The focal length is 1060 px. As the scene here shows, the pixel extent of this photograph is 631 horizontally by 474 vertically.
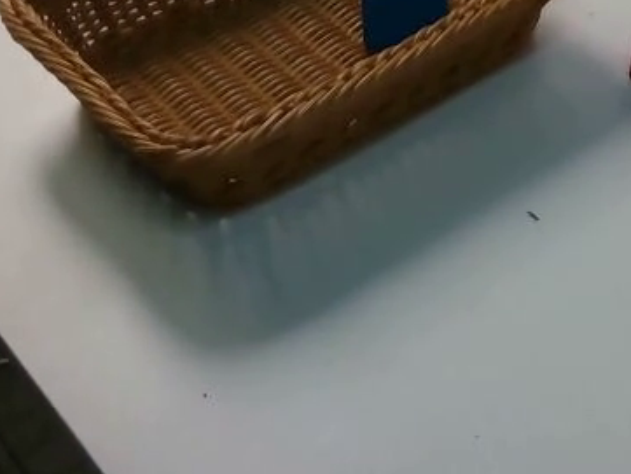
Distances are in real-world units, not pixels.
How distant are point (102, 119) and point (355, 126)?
137 mm

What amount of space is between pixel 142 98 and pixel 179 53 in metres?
0.046

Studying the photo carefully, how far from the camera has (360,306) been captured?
50.9 centimetres

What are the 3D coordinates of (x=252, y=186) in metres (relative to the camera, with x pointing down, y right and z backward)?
(-0.026, -0.032, -0.556)

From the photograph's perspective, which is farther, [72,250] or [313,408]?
[72,250]

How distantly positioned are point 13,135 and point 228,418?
238 millimetres

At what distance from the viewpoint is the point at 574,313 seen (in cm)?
49.9

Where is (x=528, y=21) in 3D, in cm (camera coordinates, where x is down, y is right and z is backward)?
(-12.5, 12.4, -62.5)

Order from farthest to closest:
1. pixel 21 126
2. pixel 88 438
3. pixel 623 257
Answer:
pixel 21 126, pixel 623 257, pixel 88 438

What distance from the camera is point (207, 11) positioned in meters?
0.672

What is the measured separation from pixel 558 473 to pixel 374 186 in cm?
19.6

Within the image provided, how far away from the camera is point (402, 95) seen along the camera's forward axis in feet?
1.933

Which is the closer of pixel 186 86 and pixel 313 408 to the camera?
pixel 313 408

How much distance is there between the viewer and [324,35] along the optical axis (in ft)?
2.145

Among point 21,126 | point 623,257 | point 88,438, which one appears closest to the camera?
point 88,438

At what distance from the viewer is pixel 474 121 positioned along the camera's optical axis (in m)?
0.604

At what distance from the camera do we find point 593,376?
47.1 cm

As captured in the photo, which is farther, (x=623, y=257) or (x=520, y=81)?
(x=520, y=81)

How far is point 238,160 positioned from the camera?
518 millimetres

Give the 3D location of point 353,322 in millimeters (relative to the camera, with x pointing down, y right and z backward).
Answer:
(41, 18, -502)

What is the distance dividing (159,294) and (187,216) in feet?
0.182

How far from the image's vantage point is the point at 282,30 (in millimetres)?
659

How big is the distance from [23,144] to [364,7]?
205 millimetres
